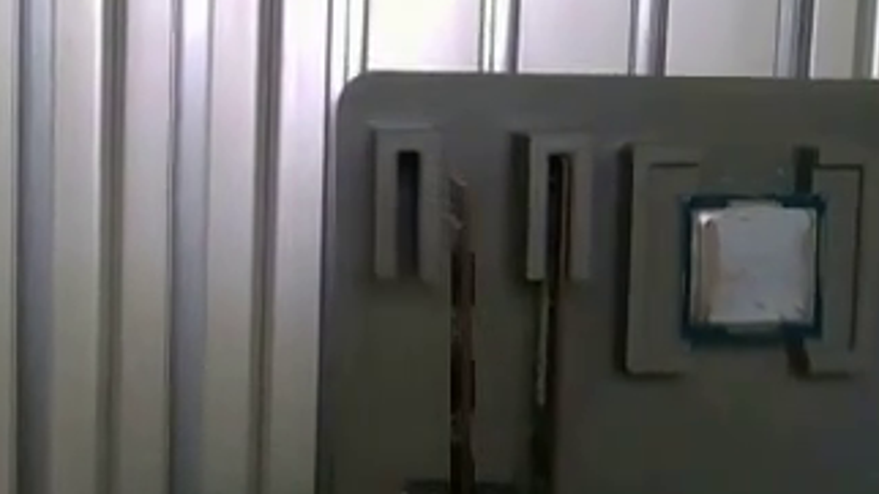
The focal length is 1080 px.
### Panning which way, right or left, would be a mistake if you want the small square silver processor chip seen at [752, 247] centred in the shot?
left

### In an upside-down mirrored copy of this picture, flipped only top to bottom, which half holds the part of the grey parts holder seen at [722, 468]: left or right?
right

